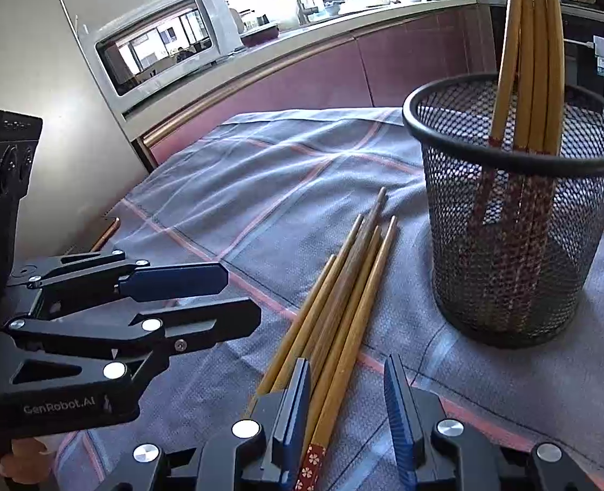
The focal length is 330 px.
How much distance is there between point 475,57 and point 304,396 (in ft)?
7.58

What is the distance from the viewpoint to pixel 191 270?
6.79 inches

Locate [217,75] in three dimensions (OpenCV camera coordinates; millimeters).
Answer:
(-194, -375, 644)

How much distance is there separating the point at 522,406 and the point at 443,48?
5.719 feet

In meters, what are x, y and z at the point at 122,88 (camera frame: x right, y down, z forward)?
(-0.455, -0.399, 0.674)

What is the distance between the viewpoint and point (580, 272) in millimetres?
92

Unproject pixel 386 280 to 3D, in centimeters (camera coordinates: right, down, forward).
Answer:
(4.6, 1.9, 17.6)

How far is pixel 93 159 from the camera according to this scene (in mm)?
445

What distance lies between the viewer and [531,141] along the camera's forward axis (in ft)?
0.36

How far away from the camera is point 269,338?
0.575 feet

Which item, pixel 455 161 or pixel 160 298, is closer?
pixel 455 161

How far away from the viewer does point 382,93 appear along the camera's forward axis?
1077 millimetres

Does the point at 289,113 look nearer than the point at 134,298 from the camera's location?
No

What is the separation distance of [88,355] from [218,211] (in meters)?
0.21

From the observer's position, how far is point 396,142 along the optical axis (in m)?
0.28

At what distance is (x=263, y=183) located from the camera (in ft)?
0.98

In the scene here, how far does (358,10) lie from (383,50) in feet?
2.28

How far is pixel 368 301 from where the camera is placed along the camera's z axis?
0.17 m

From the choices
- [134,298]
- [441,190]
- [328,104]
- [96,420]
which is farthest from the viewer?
[328,104]

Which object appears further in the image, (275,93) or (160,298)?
(275,93)

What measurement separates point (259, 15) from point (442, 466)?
160.7 centimetres

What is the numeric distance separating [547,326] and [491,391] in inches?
1.53

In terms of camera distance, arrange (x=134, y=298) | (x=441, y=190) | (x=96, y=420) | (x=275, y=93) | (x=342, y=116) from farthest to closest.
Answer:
1. (x=275, y=93)
2. (x=342, y=116)
3. (x=134, y=298)
4. (x=441, y=190)
5. (x=96, y=420)
